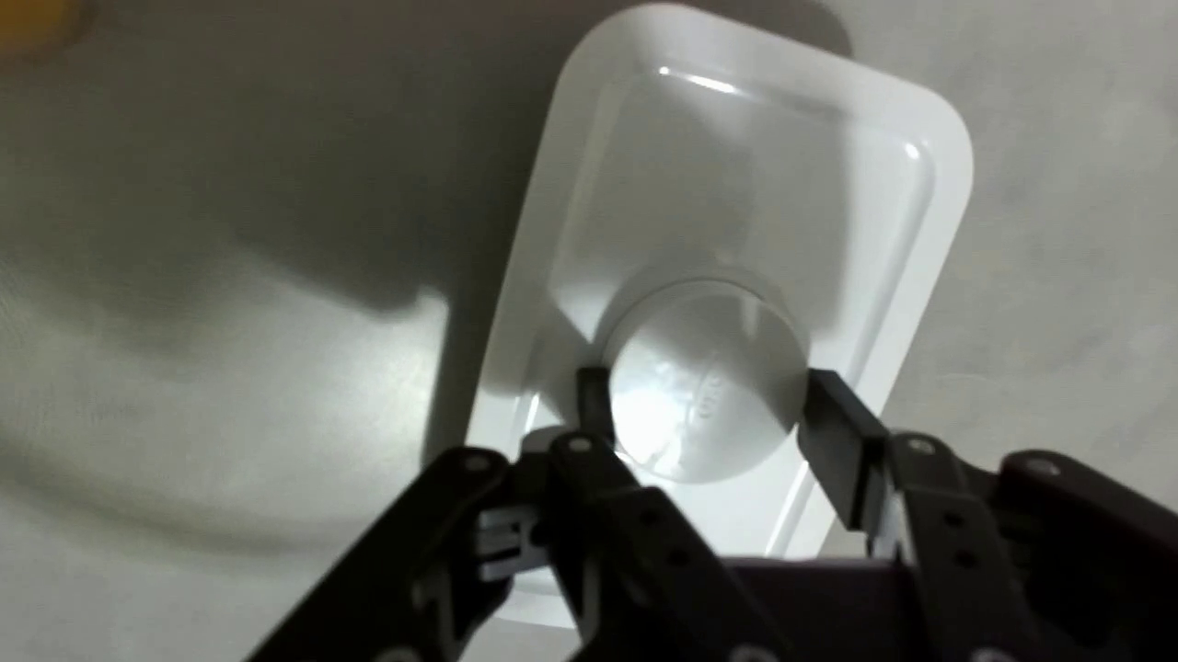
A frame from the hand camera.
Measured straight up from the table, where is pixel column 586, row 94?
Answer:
Its height is 37 mm.
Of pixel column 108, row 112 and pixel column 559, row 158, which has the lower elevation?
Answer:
Pixel column 108, row 112 is lower.
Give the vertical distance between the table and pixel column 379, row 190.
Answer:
Its height is 0 mm.
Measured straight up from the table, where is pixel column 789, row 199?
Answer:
It's 47 mm up.
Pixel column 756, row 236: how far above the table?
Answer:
It's 46 mm up.
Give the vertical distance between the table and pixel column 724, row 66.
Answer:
It's 43 mm up.
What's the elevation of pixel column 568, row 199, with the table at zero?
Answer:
It's 37 mm up.
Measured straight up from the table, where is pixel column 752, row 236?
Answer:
It's 46 mm up.
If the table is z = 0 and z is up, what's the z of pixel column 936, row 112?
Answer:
Its height is 54 mm.
